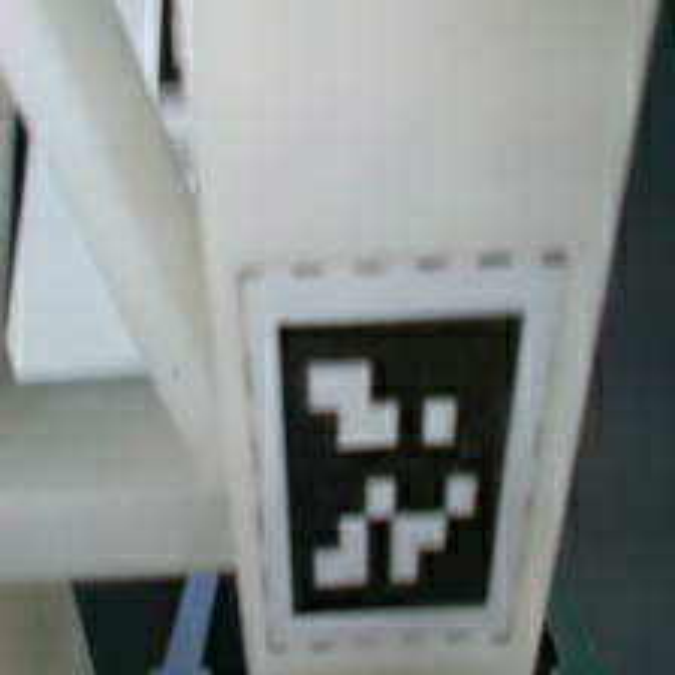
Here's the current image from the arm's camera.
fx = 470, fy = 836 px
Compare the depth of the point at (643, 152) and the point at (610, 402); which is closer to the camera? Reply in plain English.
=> Between the point at (643, 152) and the point at (610, 402), the one that comes first in depth is the point at (610, 402).
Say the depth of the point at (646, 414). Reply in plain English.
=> Measured from the camera, the point at (646, 414) is 21.4 centimetres away.
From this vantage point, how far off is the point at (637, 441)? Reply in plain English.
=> From the look of it, the point at (637, 441) is 21.0 centimetres from the camera.
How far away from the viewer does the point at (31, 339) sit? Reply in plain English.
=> The distance from the camera to the point at (31, 339) is 18.9 centimetres.
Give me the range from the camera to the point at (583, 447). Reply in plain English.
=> The z-distance from the camera to the point at (583, 447) is 20.5 centimetres.
